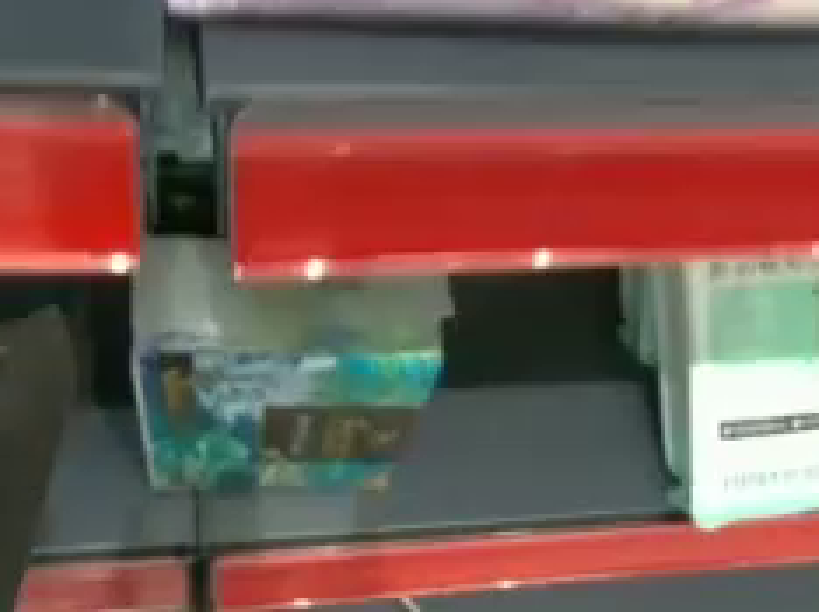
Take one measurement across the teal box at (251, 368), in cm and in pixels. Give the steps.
Physical span ≈ 13.7 cm
Endpoints: (134, 361), (434, 380)
Span in pixels = √((434 − 134)² + (380 − 361)²) = 301 px
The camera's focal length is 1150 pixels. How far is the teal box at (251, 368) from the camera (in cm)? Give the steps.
Depth = focal length × physical span / span in pixels = 1150 × 13.7 / 301 = 52.3 cm
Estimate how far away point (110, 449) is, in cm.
67.3
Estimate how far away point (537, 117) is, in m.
0.296
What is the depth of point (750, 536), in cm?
73.4
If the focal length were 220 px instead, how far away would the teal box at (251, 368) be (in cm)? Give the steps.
Depth = focal length × physical span / span in pixels = 220 × 13.7 / 301 = 10.0 cm
